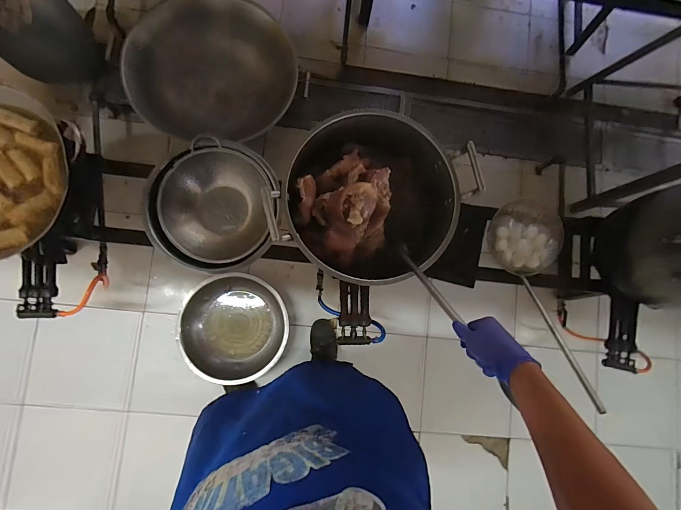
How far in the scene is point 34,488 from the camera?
127.7 centimetres

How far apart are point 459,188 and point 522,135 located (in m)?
0.985

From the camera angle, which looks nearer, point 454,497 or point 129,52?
point 129,52

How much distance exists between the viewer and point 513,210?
3.979 feet

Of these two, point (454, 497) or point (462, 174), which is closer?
point (462, 174)

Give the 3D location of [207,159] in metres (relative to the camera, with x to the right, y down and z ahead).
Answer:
(-0.412, -0.297, 1.060)

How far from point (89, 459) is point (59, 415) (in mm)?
208

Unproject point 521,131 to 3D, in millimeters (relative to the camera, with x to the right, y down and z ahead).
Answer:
(806, -548, 1525)

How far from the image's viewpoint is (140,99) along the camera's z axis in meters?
1.271

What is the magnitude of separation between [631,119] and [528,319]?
988mm

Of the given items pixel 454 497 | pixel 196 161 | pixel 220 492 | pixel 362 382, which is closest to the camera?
pixel 220 492

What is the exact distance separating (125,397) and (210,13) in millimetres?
1491

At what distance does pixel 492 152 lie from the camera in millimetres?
1461

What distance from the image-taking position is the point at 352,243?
0.809 metres

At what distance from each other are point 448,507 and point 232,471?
4.652 ft

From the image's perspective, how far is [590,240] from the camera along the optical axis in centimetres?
118.1

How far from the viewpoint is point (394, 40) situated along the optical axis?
151.7 cm

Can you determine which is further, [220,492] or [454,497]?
[454,497]

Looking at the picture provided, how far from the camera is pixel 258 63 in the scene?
1.459 m

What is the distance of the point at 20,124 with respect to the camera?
916mm

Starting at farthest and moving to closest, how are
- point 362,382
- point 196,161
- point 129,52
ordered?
point 129,52
point 196,161
point 362,382

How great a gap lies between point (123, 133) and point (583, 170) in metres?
1.908

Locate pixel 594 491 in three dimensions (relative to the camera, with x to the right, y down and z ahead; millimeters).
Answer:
(279, 260, 377)
